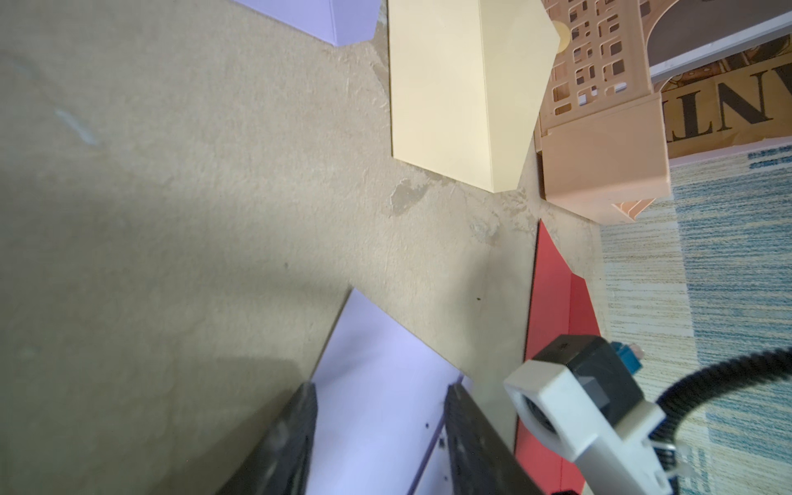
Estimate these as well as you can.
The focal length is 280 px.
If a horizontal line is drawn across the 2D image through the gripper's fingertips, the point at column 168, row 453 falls below it.
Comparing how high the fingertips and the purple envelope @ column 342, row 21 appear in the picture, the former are lower.
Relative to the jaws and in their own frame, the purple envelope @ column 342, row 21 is 0.017 metres left, 0.112 metres up and 0.081 metres forward.
